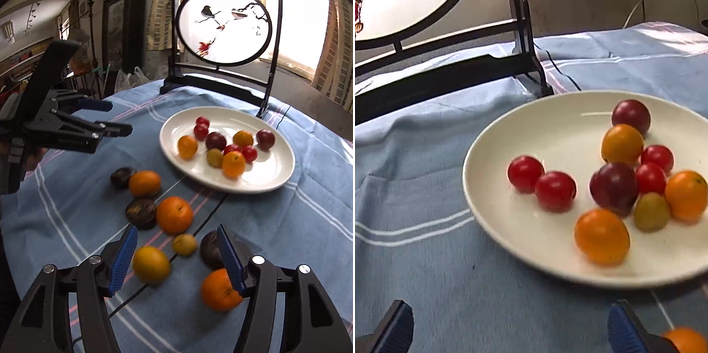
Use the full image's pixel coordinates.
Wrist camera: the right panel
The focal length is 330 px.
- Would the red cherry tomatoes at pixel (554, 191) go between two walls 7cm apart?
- Yes
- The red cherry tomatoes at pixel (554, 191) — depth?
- Roughly 24.8cm.
